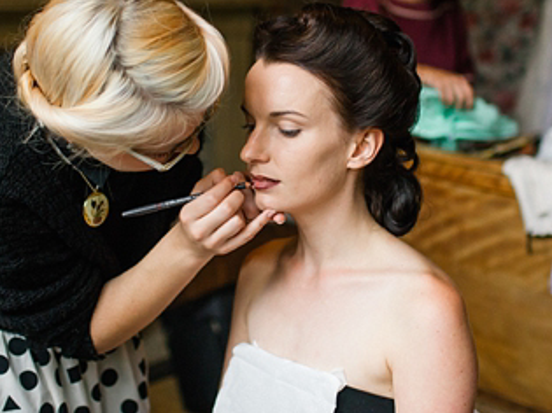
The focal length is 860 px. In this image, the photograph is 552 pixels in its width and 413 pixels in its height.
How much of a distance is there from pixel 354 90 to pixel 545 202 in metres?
1.28

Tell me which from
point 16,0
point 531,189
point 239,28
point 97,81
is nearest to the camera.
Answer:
point 97,81

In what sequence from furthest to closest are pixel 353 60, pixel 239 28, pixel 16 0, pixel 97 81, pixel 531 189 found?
1. pixel 239 28
2. pixel 16 0
3. pixel 531 189
4. pixel 353 60
5. pixel 97 81

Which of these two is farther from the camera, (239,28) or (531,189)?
(239,28)

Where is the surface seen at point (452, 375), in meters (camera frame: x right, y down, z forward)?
(0.26, 0.25, 1.28)

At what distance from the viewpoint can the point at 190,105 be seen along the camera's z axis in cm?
118

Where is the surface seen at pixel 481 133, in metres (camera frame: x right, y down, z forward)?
(0.68, -0.24, 2.82)

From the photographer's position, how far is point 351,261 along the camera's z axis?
1.47 metres

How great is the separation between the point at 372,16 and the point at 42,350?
2.59ft

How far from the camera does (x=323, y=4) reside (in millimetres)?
1386

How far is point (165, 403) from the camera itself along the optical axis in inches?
125

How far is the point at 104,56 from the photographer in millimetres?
1118

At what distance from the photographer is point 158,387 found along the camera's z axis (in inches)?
130

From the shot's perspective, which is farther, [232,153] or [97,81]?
[232,153]

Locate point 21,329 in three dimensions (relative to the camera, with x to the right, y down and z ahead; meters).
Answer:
(-0.39, 0.19, 1.35)

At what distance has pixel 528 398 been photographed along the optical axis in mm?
2644

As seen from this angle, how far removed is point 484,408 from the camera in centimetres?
275

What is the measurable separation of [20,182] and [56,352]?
0.38 m

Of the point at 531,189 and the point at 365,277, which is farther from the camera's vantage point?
the point at 531,189

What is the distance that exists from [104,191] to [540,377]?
1706 millimetres

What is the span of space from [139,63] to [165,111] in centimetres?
8

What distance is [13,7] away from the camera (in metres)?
3.72

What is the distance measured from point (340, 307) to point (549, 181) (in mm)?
1224
